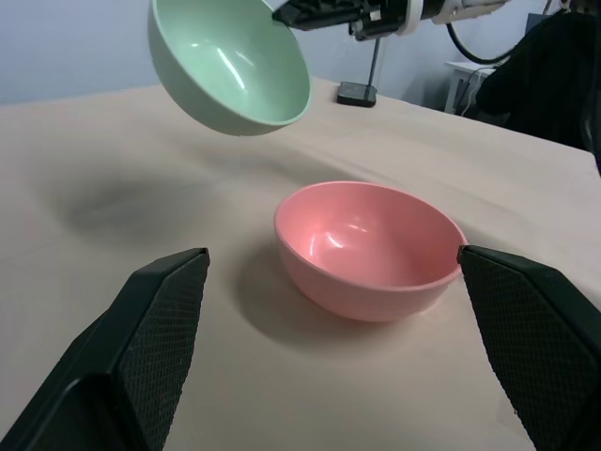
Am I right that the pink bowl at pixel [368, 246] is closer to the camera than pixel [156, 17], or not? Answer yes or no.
no
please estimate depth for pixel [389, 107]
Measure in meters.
roughly 0.784 m
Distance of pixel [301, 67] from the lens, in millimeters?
roughly 318 mm
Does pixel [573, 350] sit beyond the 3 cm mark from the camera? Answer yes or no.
yes
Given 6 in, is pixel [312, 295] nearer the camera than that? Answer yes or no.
no
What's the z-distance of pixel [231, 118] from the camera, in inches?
roughly 9.9 in
